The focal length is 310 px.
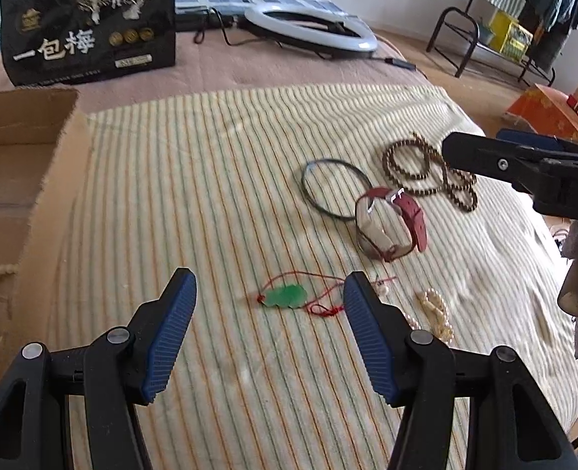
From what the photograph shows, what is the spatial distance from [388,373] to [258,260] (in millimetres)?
155

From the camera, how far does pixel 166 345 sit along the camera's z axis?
0.269 feet

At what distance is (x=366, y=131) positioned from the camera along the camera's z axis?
1.062 feet

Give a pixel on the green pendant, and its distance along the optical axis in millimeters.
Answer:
[285, 297], 206 millimeters

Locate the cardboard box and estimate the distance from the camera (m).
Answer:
(62, 202), 0.173 m

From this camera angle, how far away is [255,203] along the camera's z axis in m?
0.242

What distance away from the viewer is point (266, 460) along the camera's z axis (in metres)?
0.148

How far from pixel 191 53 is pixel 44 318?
38.0 centimetres

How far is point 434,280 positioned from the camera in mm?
245

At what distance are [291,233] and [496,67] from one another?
286.7cm

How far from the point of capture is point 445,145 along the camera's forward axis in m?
0.139

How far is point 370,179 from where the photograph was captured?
0.953 feet

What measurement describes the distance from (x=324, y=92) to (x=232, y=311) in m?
0.298

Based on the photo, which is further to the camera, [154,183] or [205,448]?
[154,183]

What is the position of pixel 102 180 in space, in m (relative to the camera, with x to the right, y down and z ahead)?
(-0.155, -0.042, 0.220)

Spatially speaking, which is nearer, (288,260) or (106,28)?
(288,260)

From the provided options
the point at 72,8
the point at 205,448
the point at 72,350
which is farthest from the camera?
the point at 72,8

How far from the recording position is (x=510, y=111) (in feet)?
4.131

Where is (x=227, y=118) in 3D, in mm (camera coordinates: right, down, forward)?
(-62, -117, 293)
